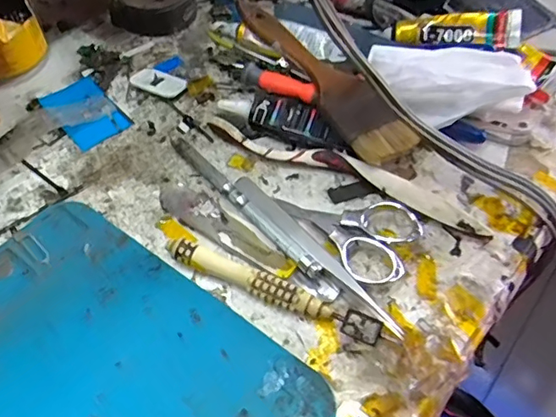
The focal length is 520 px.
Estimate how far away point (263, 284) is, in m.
0.261
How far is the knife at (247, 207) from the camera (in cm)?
30.3
